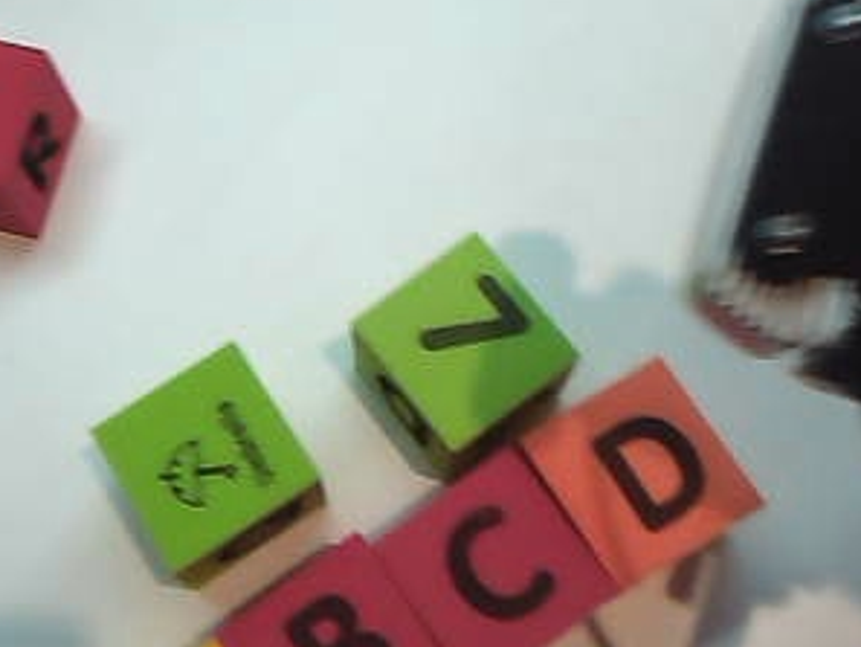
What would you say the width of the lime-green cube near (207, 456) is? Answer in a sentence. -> My estimate is 2.0 inches.
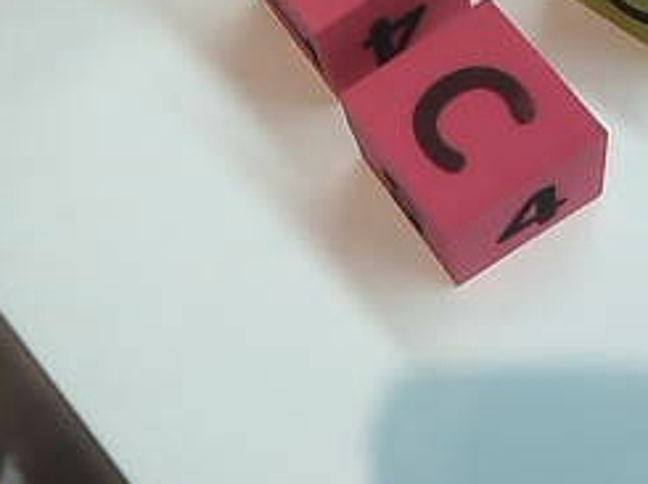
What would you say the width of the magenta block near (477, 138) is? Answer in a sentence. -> My estimate is 2.1 inches.
